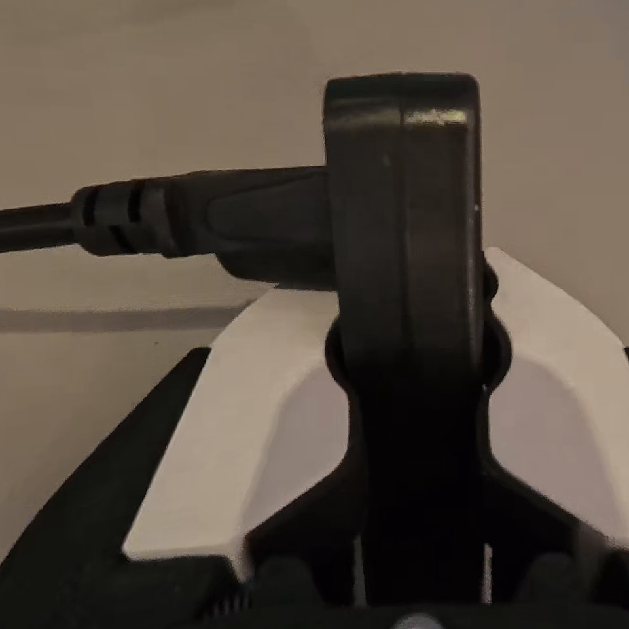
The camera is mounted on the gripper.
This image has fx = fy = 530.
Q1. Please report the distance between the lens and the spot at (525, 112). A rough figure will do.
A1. 0.24m

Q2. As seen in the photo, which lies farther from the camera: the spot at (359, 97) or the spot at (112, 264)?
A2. The spot at (112, 264)

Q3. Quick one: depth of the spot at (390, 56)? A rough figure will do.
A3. 0.27m

